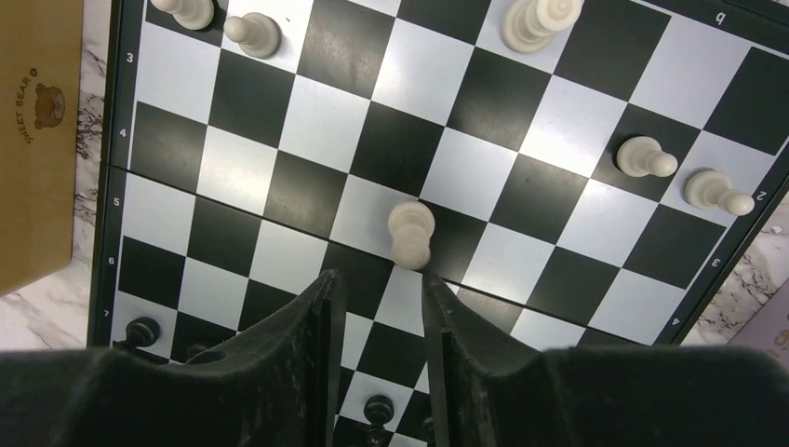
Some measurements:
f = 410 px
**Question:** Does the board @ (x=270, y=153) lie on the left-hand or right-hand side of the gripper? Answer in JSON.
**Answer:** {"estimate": "left"}

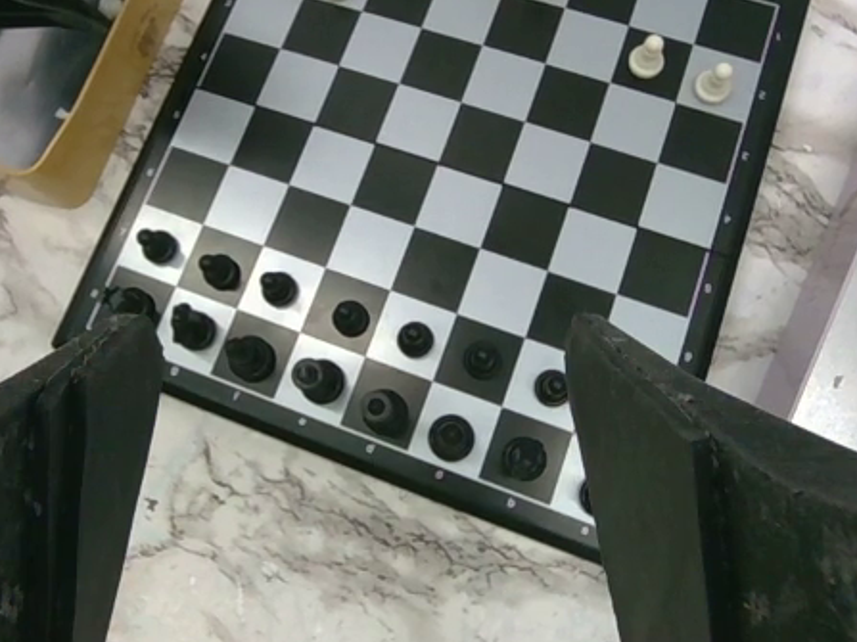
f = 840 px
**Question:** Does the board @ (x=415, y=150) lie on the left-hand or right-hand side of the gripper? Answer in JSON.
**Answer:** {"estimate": "right"}

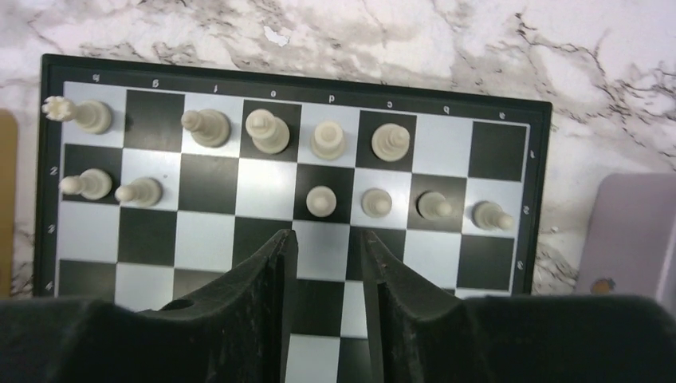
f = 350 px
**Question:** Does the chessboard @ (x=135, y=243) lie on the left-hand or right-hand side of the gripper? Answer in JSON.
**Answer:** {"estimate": "left"}

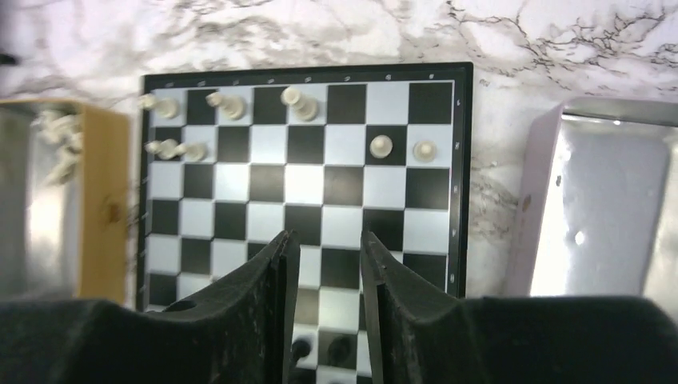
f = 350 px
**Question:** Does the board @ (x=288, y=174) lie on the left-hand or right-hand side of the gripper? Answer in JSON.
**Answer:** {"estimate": "left"}

